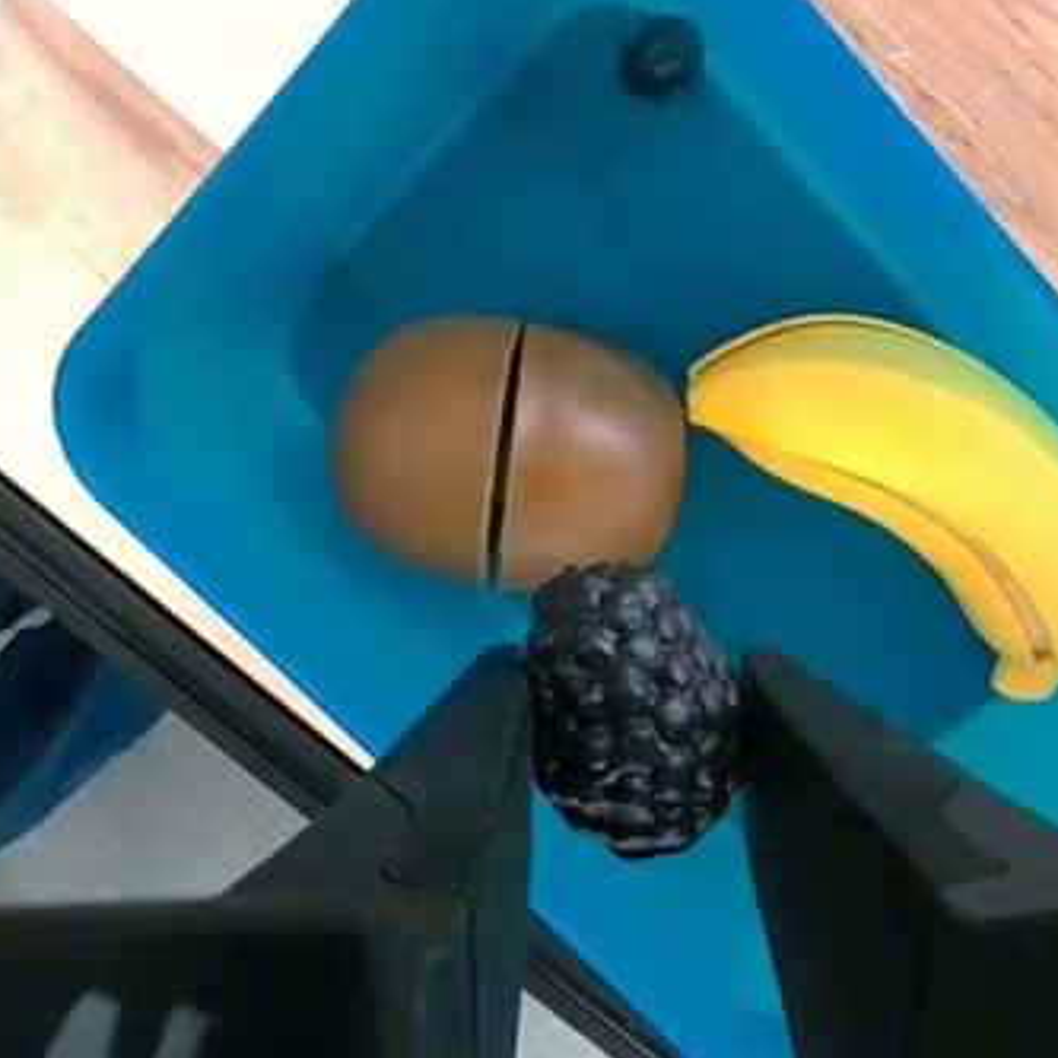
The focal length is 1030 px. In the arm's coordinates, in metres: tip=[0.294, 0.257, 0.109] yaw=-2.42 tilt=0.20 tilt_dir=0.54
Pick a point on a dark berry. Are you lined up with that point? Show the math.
Dark berry: at (630, 691)
Going straight down, the gripper lands at: (648, 688)
Error right in the image ≈ 0.000 m
Error up in the image ≈ 0.007 m
Image right, in the arm's axes = (cos(yaw), sin(yaw)) = (cos(-2.42), sin(-2.42)) = (-0.751, -0.661)
Image up, in the arm's axes = (-sin(yaw), cos(yaw)) = (0.661, -0.751)
Move = error right × image right + error up × image up = 0.000 × (-0.751, -0.661) + 0.007 × (0.661, -0.751) = (0.005, -0.005) m
Goal = tip + move = (0.294, 0.257) + (0.005, -0.005) = (0.299, 0.252) m
Length of the move = √(0.005² + (-0.005)²) = 0.007 m
Lined up (within 0.02 m)? 0.007 < 0.02, so yes
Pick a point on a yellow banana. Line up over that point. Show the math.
Yellow banana: at (910, 484)
Going straight down, the gripper lands at: (648, 688)
Error right in the image ≈ 0.037 m
Error up in the image ≈ 0.000 m
Image right, in the arm's axes = (cos(yaw), sin(yaw)) = (cos(-2.42), sin(-2.42)) = (-0.751, -0.661)
Image up, in the arm's axes = (-sin(yaw), cos(yaw)) = (0.661, -0.751)
Move = error right × image right + error up × image up = 0.037 × (-0.751, -0.661) + 0.000 × (0.661, -0.751) = (-0.028, -0.024) m
Goal = tip + move = (0.294, 0.257) + (-0.028, -0.024) = (0.266, 0.233) m
Length of the move = √((-0.028)² + (-0.024)²) = 0.037 m
Already lined up (within 0.02 m)? 0.037 ≥ 0.02, so no
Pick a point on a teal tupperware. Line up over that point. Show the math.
Teal tupperware: at (246, 297)
Going straight down, the gripper lands at: (648, 688)
Error right in the image ≈ -0.086 m
Error up in the image ≈ 0.030 m
Image right, in the arm's axes = (cos(yaw), sin(yaw)) = (cos(-2.42), sin(-2.42)) = (-0.751, -0.661)
Image up, in the arm's axes = (-sin(yaw), cos(yaw)) = (0.661, -0.751)
Move = error right × image right + error up × image up = -0.086 × (-0.751, -0.661) + 0.030 × (0.661, -0.751) = (0.084, 0.034) m
Goal = tip + move = (0.294, 0.257) + (0.084, 0.034) = (0.378, 0.291) m
Length of the move = √(0.084² + 0.034²) = 0.091 m
Already lined up (within 0.02 m)? 0.091 ≥ 0.02, so no
